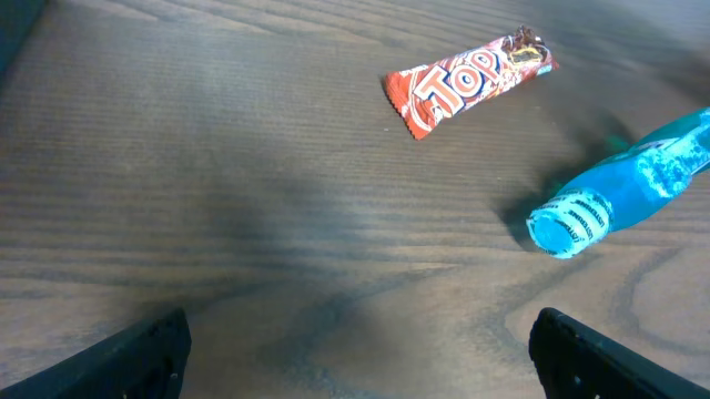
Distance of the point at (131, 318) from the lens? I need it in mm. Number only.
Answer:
159
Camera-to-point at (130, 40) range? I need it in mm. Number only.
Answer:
225
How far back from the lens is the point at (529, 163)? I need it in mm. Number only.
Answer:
269
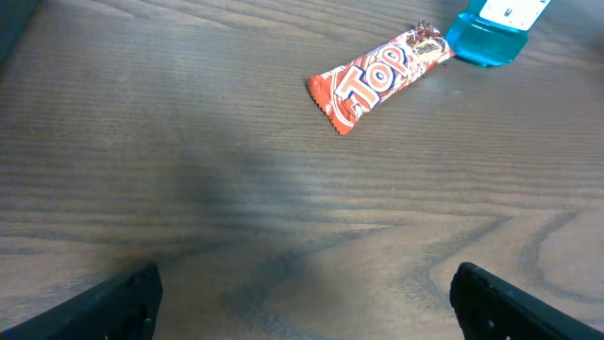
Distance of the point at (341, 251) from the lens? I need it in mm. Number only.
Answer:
197
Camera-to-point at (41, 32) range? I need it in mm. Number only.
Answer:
211
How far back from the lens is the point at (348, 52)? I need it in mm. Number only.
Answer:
285
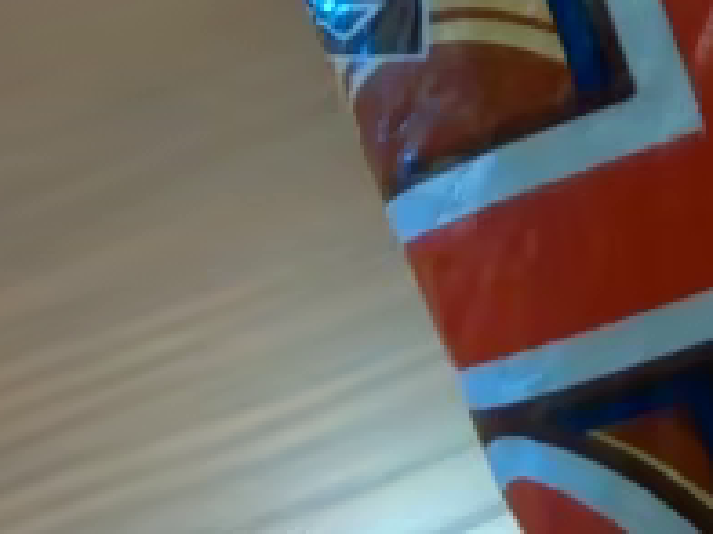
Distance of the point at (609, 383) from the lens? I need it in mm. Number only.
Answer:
62
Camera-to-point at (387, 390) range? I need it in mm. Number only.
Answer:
245
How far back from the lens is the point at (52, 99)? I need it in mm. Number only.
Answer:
239
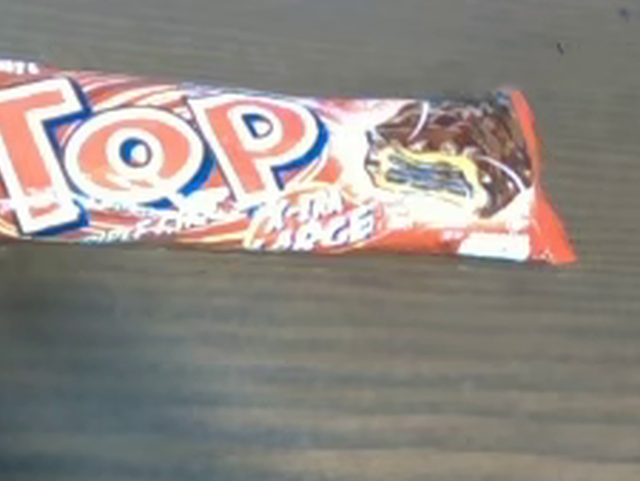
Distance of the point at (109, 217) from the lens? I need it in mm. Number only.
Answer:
209
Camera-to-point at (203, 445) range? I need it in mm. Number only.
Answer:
199
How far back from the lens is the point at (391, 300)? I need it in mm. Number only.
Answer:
239
